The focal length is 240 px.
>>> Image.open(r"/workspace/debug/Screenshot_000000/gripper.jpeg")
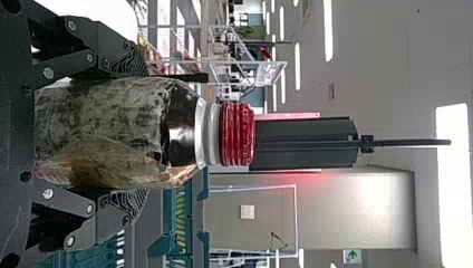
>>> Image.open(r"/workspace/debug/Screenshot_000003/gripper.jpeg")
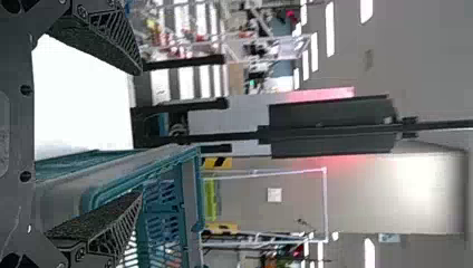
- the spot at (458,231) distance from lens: 197 centimeters
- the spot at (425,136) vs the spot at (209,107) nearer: The spot at (209,107)
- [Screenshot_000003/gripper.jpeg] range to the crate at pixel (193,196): 50 centimeters
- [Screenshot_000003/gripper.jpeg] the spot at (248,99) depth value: 225 centimeters
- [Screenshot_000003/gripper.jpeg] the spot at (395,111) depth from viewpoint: 135 centimeters
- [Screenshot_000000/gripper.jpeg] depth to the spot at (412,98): 232 centimeters
